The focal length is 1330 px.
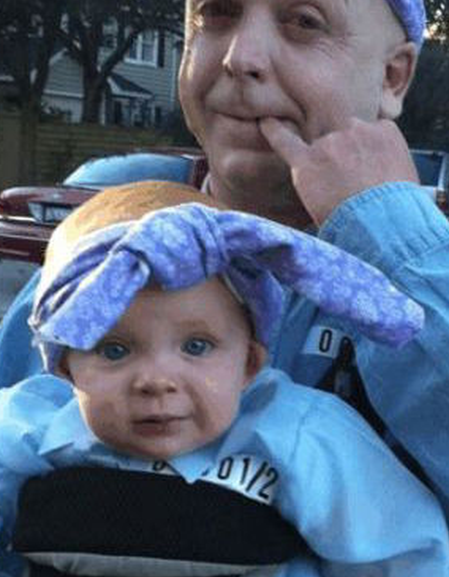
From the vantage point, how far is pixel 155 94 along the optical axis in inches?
1716

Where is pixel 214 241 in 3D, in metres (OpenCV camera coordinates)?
(-0.01, -0.04, 1.25)

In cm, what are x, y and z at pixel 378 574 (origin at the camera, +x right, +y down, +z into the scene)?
(15, 27, 124)

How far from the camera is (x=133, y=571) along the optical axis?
4.06ft

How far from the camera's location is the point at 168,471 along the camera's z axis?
1273mm

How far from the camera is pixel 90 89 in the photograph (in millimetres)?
33060

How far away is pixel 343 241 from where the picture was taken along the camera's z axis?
1.30 m

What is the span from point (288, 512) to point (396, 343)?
0.19 metres

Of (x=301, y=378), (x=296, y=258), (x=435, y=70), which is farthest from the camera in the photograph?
(x=435, y=70)

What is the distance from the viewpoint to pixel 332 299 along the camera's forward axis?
3.92 ft

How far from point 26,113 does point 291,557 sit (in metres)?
30.6

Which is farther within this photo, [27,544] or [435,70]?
[435,70]

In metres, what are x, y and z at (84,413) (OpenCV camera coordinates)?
(-0.14, 0.12, 1.30)

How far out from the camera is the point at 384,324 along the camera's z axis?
3.88 feet

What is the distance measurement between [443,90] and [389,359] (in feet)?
103

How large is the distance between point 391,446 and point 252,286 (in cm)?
22

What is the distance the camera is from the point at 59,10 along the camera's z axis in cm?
3059

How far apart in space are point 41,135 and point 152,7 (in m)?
4.12

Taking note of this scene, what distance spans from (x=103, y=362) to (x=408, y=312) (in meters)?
0.30

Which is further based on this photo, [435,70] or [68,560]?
[435,70]

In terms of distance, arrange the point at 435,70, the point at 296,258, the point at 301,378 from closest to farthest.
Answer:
the point at 296,258 < the point at 301,378 < the point at 435,70

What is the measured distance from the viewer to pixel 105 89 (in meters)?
35.2
